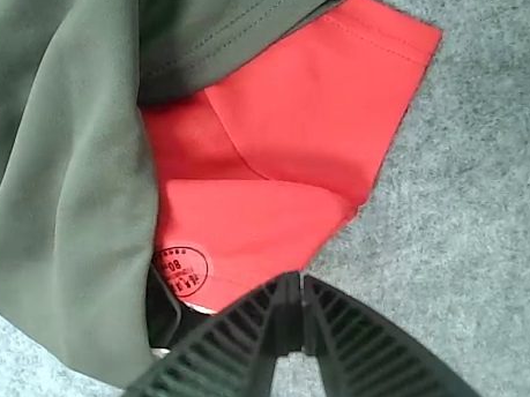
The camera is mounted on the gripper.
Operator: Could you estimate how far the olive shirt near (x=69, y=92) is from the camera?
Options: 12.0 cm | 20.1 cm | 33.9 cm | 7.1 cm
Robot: 20.1 cm
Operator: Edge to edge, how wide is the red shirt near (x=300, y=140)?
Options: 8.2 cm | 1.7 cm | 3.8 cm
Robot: 8.2 cm
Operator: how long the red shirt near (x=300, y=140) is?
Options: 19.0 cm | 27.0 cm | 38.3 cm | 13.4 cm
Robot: 13.4 cm
